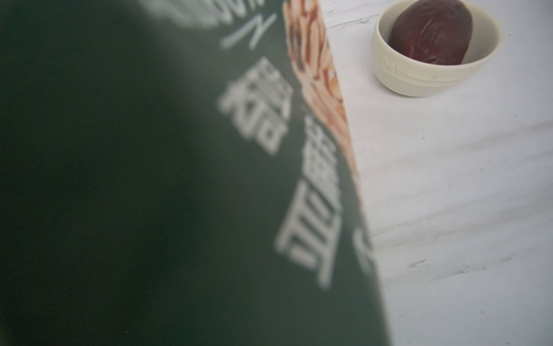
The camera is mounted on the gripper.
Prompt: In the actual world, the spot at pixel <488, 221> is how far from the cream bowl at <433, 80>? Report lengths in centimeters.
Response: 13.4 centimeters.

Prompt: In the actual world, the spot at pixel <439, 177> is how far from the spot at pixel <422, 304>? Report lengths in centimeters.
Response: 11.7 centimeters.

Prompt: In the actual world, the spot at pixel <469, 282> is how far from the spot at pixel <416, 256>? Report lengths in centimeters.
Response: 4.1 centimeters.

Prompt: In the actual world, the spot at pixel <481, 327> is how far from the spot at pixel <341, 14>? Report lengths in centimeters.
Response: 41.7 centimeters.

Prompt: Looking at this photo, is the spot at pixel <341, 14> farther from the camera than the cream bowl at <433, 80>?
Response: Yes.

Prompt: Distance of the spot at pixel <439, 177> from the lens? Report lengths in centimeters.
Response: 20.0 centimeters.

